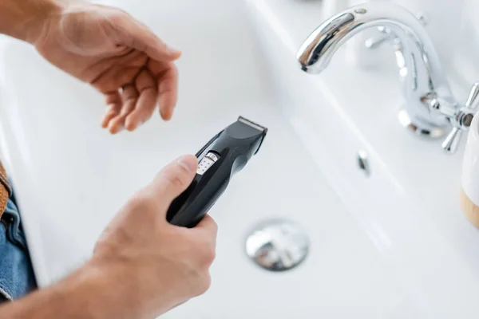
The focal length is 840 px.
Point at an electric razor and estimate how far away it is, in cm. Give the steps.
Pixel: (216, 171)
Edges: (175, 224), (252, 122)
Size in pixels = √((252 − 175)² + (224 − 122)²) = 128 px
Physical size ≈ 11.6 cm
Depth = focal length × physical size / size in pixels = 840 × 11.6 / 128 = 76.1 cm
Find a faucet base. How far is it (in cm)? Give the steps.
Pixel: (420, 126)
Edges: (398, 116), (442, 135)
Size in pixels = √((442 − 398)² + (135 − 116)²) = 48 px
Physical size ≈ 4.7 cm
Depth = focal length × physical size / size in pixels = 840 × 4.7 / 48 = 82.2 cm
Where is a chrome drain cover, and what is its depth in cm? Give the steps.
Pixel: (278, 245)
Edges: (246, 246), (309, 244)
Size in pixels = √((309 − 246)² + (246 − 244)²) = 63 px
Physical size ≈ 6.9 cm
Depth = focal length × physical size / size in pixels = 840 × 6.9 / 63 = 92.0 cm
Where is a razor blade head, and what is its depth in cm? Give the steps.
Pixel: (255, 127)
Edges: (242, 116), (263, 139)
Size in pixels = √((263 − 242)² + (139 − 116)²) = 31 px
Physical size ≈ 3.0 cm
Depth = focal length × physical size / size in pixels = 840 × 3.0 / 31 = 81.3 cm
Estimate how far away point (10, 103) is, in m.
0.939
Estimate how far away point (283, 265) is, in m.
0.895
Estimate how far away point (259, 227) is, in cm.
92.9
